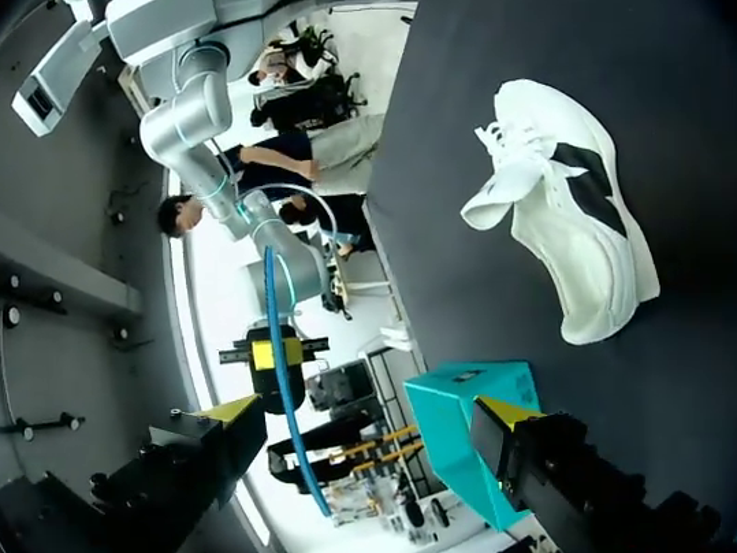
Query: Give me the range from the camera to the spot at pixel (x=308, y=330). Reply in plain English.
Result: I'd estimate 10.2 ft.
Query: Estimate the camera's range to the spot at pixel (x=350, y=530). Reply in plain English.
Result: Roughly 8.2 ft from the viewpoint.
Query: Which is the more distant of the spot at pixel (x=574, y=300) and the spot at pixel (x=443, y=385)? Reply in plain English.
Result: Probably the spot at pixel (x=443, y=385).
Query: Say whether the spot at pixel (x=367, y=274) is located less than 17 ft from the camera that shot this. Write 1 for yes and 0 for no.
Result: 1
